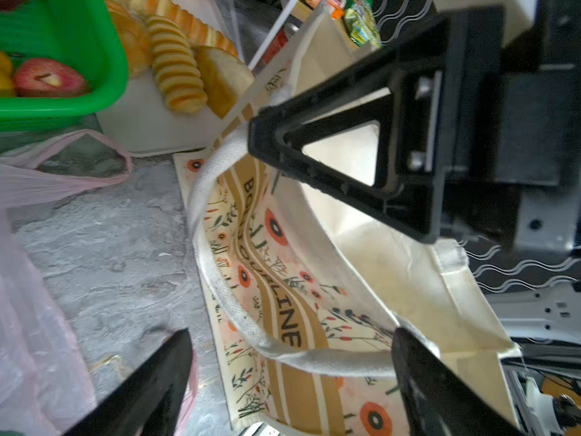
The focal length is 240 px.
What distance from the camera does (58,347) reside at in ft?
0.82

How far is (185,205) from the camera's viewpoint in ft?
1.18

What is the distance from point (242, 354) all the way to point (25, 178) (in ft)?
1.04

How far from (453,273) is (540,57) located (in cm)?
27.0

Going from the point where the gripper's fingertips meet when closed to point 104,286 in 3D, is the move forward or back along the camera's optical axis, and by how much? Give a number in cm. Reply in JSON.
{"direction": "forward", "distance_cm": 18.5}

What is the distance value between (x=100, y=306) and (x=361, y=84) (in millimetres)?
331

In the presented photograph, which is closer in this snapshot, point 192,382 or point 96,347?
point 96,347

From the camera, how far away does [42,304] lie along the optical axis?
0.25 meters

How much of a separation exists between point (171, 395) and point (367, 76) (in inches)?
4.88

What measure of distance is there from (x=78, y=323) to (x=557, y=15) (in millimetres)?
384

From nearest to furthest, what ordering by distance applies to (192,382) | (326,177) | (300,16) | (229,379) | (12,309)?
1. (326,177)
2. (12,309)
3. (192,382)
4. (229,379)
5. (300,16)

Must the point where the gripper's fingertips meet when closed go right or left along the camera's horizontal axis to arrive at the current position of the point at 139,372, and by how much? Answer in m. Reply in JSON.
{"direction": "left", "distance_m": 0.045}

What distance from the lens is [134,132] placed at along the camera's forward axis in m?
0.34

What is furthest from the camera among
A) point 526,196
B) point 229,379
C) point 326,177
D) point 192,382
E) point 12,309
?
point 229,379

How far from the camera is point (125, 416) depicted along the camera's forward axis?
0.06m

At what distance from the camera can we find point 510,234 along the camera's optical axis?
6.9cm

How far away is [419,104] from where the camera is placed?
81mm

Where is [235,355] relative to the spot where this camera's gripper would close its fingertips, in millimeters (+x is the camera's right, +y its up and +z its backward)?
(-79, -135, -258)

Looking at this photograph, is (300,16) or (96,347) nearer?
(96,347)

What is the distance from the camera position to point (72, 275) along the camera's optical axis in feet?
0.88

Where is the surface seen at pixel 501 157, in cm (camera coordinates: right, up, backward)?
(5.9, 1.6, -6.7)

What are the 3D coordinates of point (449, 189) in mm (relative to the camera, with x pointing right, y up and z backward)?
(60, 10, -91)

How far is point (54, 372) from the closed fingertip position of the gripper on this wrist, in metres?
0.29

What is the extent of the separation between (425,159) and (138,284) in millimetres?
333

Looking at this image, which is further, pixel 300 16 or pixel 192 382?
pixel 300 16

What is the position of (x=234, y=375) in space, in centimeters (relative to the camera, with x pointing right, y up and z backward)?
(-7.7, -20.1, -34.8)

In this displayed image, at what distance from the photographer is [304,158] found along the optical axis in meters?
0.10
